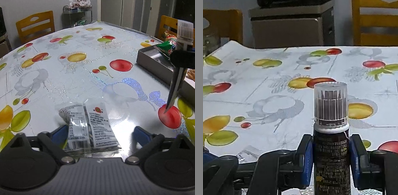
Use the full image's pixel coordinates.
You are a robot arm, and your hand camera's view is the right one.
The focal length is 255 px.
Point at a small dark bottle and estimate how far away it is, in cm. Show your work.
Position in the image: (331, 146)
Edge pixels: (313, 147), (349, 146)
Size in the image = sqrt((349 - 313)^2 + (147 - 146)^2) = 36 px
True size ≈ 1.7 cm
Depth = focal length * true size / size in the image = 255 * 1.7 / 36 = 12.0 cm
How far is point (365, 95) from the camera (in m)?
0.480
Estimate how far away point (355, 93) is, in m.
0.491
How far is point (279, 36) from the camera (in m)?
1.310
